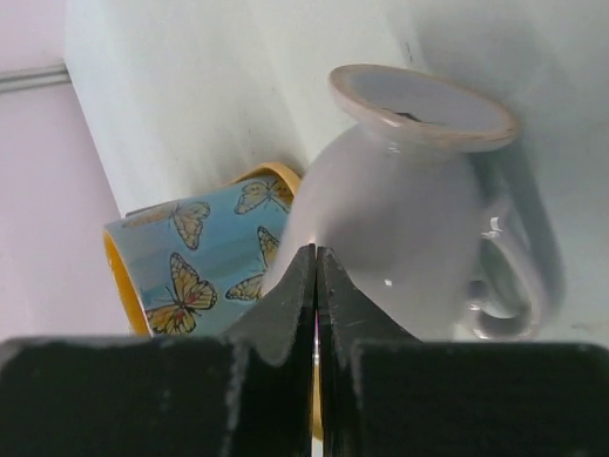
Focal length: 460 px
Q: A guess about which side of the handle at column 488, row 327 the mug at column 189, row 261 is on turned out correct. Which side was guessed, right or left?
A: Left
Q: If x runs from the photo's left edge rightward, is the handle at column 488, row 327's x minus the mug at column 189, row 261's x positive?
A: Yes
